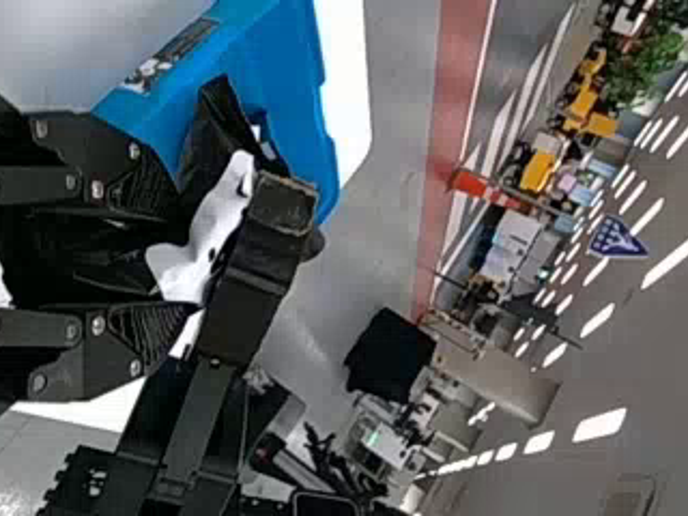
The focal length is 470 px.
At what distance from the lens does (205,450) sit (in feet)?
0.707

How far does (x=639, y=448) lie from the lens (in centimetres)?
406.0

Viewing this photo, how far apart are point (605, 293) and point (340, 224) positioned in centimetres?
605.3

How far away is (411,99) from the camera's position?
121.13 inches

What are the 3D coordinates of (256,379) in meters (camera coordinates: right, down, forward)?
(-0.538, 0.751, 2.868)

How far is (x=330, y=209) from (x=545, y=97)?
8294 millimetres

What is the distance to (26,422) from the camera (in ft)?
4.758

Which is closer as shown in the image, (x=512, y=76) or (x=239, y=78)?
(x=239, y=78)

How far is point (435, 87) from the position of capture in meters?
3.335

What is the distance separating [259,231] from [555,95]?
1001.6 cm

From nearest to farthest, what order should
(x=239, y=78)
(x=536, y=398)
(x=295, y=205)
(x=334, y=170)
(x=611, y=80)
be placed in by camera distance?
(x=295, y=205)
(x=239, y=78)
(x=334, y=170)
(x=536, y=398)
(x=611, y=80)

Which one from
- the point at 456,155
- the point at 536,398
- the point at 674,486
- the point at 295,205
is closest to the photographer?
the point at 295,205

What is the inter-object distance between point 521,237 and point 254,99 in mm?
9489

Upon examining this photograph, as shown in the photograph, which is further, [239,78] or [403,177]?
[403,177]

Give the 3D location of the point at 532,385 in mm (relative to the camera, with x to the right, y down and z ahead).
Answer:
(3152, 2149, 7803)

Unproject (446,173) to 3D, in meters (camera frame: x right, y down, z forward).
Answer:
(1.056, -0.881, 4.824)

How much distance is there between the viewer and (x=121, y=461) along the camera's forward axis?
0.196 meters

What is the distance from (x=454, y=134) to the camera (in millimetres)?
4349

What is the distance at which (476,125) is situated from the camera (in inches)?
193.22

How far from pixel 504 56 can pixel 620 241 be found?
6.768 ft

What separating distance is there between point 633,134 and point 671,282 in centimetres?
605.1

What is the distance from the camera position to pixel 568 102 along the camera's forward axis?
8.844 meters

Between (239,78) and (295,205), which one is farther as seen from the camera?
(239,78)
